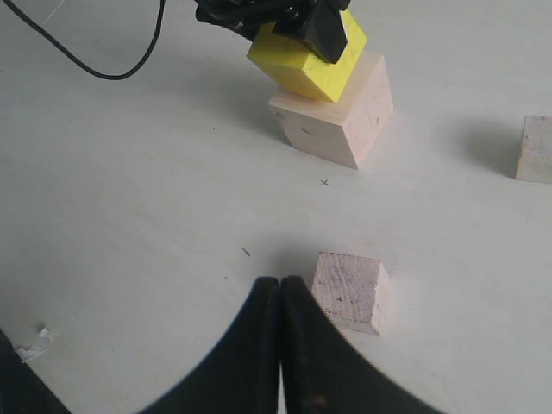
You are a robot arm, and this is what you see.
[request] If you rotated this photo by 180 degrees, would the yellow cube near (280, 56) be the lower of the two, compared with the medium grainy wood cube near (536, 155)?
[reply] Yes.
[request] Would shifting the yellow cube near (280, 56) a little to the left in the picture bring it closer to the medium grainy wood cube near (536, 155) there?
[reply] No.
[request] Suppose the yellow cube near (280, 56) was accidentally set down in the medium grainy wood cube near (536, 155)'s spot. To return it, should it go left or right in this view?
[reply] Left.
